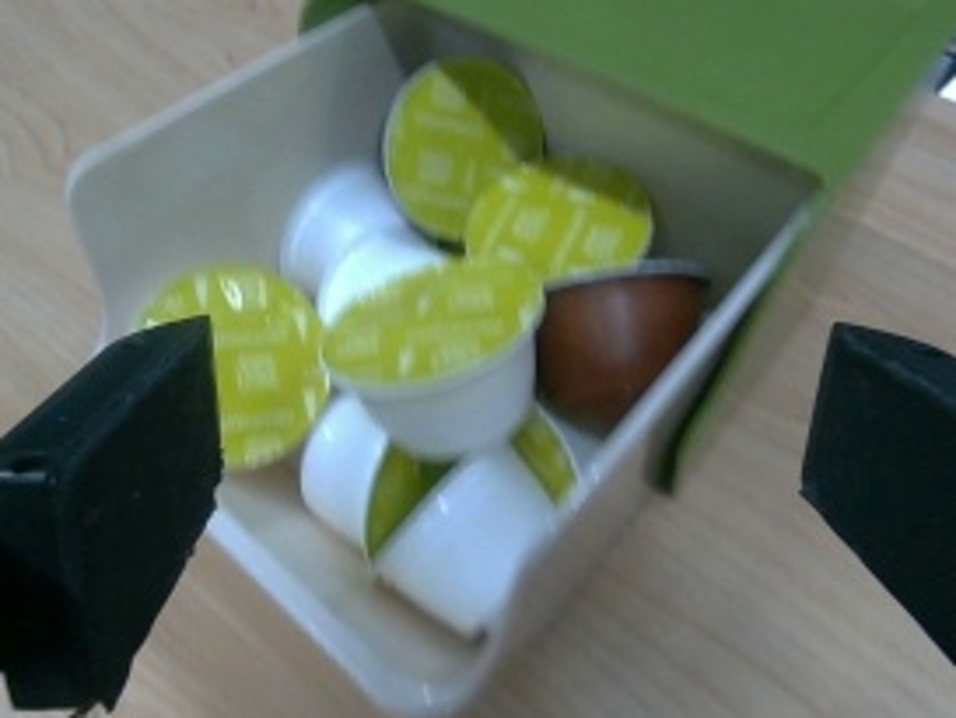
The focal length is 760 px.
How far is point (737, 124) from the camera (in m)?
0.162
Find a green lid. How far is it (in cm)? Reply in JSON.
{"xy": [775, 26], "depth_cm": 20.2}
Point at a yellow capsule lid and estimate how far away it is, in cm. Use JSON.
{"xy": [264, 320], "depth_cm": 20.3}
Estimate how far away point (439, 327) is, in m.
0.170
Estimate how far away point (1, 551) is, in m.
0.062
